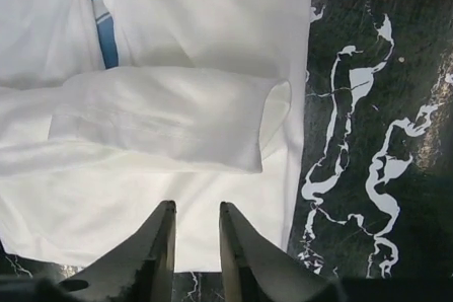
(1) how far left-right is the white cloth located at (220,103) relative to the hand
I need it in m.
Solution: Right 0.013 m.
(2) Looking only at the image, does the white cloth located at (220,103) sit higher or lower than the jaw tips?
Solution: Higher.
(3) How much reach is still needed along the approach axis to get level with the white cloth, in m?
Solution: ~0.077 m.
